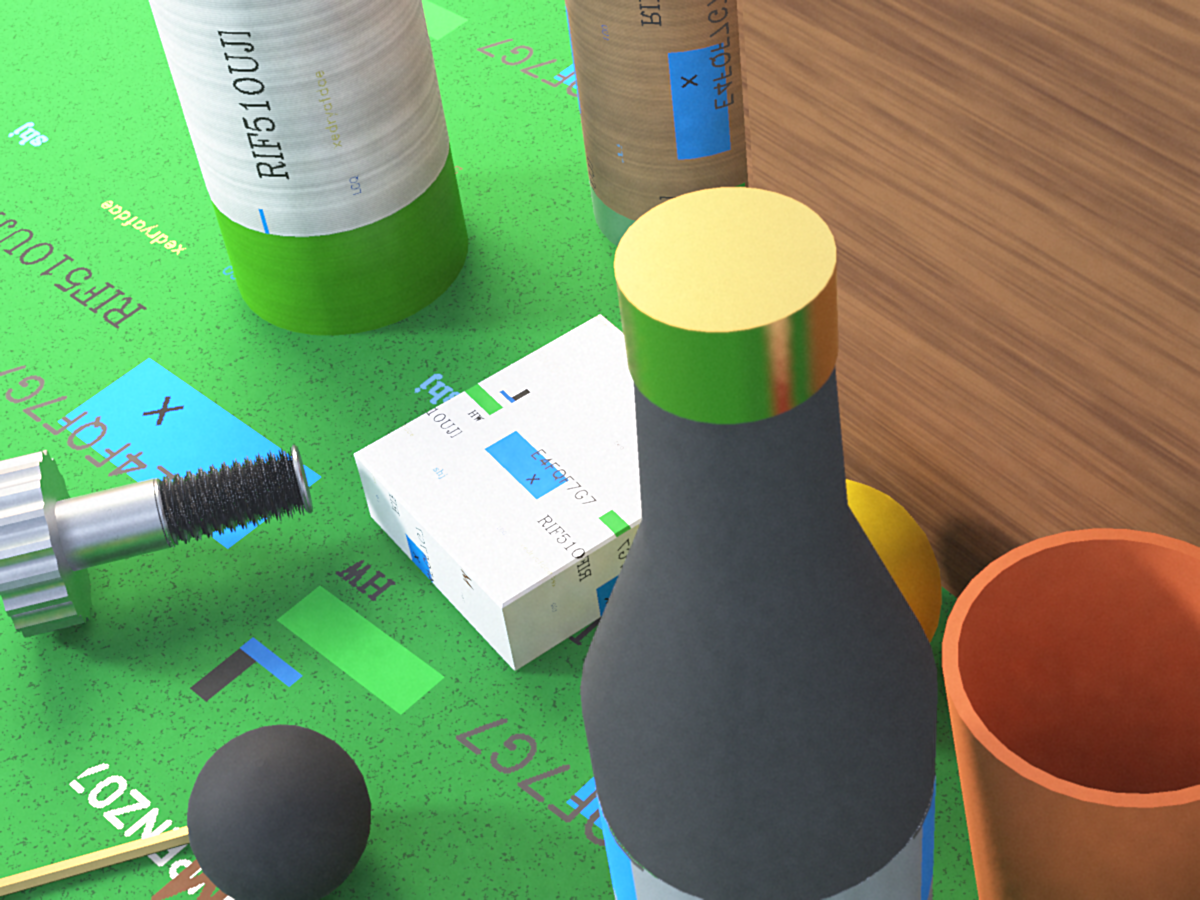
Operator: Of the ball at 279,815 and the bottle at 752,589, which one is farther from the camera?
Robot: It's the ball.
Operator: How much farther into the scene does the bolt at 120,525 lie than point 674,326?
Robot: It's 10.5 inches deeper.
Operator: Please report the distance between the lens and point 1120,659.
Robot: Somewhere near 17.0 inches.
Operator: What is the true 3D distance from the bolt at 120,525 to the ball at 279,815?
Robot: ~4.6 inches
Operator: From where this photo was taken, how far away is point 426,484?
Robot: 20.9 inches or so.
